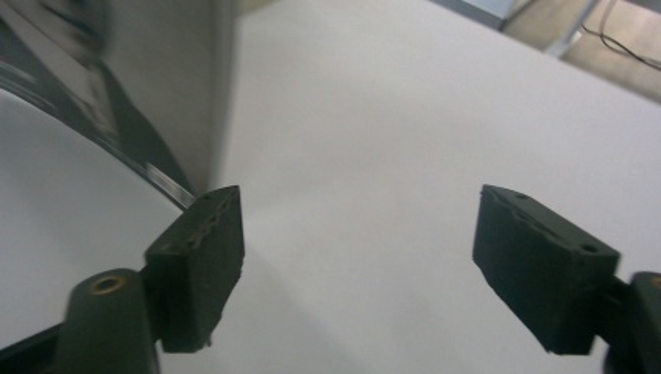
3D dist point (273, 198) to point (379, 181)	76 mm
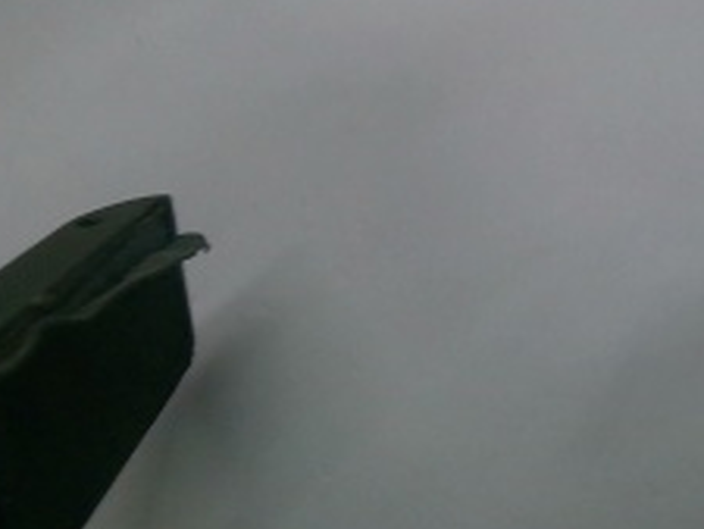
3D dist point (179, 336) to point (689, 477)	72 mm
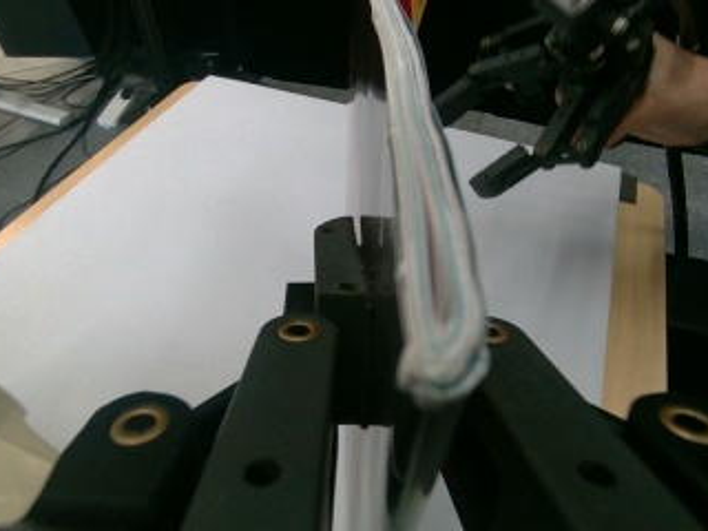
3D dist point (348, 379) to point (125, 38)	2008 mm
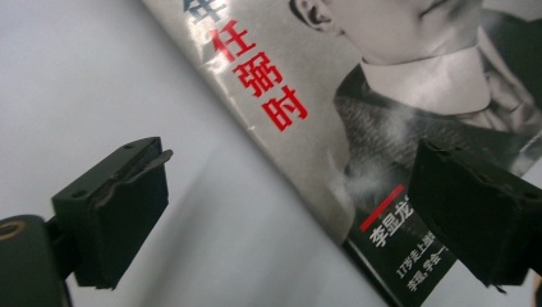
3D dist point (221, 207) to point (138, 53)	93 mm
